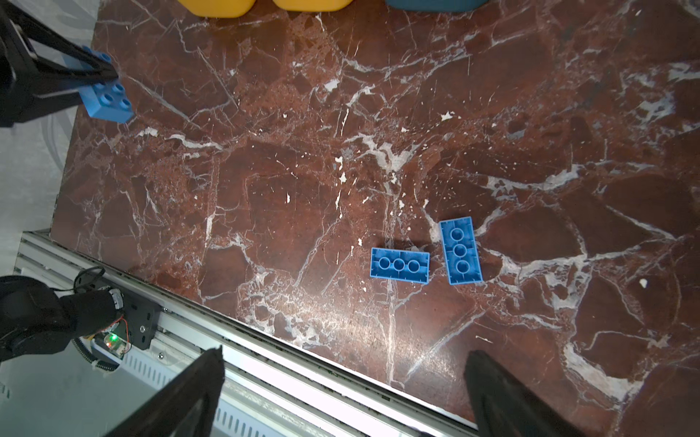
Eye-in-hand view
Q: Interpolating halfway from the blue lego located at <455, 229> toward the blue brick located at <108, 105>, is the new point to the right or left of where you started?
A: Left
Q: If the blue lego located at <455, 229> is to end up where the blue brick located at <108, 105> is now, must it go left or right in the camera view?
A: Left
